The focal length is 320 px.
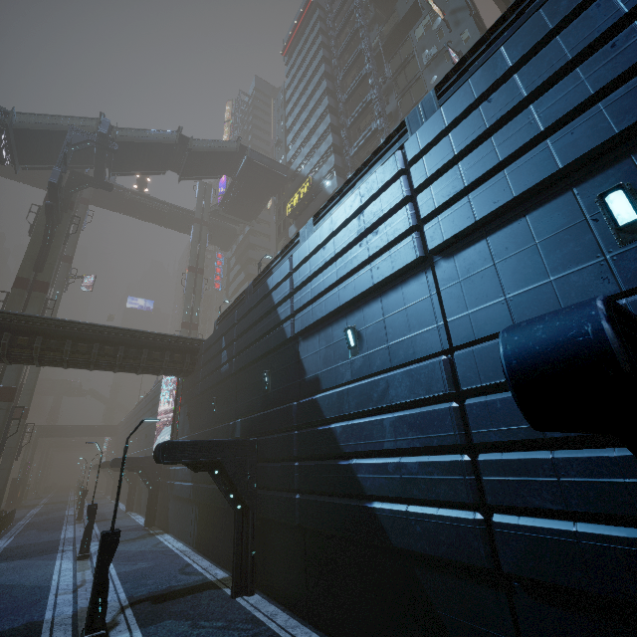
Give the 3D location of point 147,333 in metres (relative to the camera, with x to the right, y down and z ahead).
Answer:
(-11.10, 1.00, 20.70)

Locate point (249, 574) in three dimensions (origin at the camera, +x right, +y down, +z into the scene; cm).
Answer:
(-235, 871, 1082)

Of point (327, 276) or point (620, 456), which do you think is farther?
point (327, 276)

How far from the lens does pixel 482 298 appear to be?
20.6ft

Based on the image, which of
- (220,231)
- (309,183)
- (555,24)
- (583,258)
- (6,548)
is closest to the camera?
(583,258)

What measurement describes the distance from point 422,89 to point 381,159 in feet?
77.4

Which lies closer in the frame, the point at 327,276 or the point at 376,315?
the point at 376,315

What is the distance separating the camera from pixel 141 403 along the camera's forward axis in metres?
45.7

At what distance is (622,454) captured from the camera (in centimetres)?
412

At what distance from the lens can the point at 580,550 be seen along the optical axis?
427 centimetres

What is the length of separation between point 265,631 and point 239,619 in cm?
118

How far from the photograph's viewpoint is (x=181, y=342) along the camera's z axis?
22.1 metres

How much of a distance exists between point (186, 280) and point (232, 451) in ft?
130

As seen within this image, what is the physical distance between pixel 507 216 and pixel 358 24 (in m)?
40.4

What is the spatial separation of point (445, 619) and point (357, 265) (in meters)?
7.99

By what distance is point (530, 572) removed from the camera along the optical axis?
467 centimetres

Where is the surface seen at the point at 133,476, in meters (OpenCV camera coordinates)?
(-19.73, 16.86, 34.03)

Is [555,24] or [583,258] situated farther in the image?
[555,24]

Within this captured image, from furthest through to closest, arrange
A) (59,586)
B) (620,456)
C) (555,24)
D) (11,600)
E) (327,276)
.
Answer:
(59,586), (11,600), (327,276), (555,24), (620,456)

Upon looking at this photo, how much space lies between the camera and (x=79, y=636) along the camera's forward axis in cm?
871

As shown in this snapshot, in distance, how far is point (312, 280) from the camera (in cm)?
1178

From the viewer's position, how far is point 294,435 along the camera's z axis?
10586 millimetres

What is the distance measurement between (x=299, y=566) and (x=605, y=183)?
38.1ft
